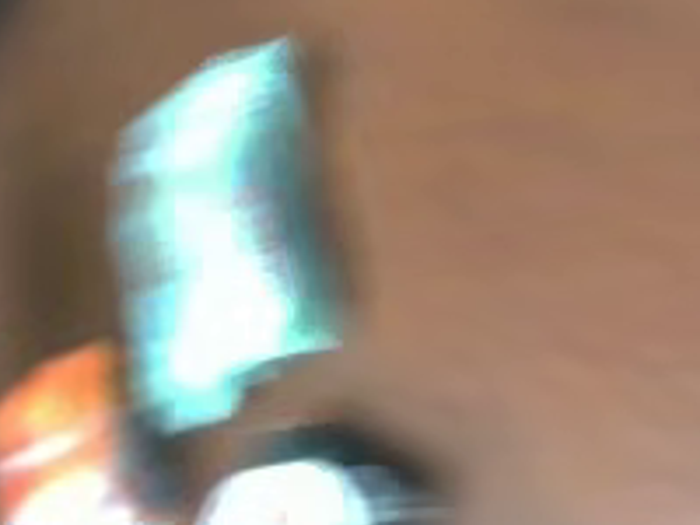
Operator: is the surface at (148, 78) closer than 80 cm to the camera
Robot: Yes
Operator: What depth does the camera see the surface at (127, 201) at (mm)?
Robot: Around 517 mm
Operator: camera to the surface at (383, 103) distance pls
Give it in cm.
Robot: Around 42.0 cm
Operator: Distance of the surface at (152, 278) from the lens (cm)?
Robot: Around 49.4 cm
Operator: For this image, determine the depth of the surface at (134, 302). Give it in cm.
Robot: Around 49.9 cm
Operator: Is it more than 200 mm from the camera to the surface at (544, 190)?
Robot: Yes
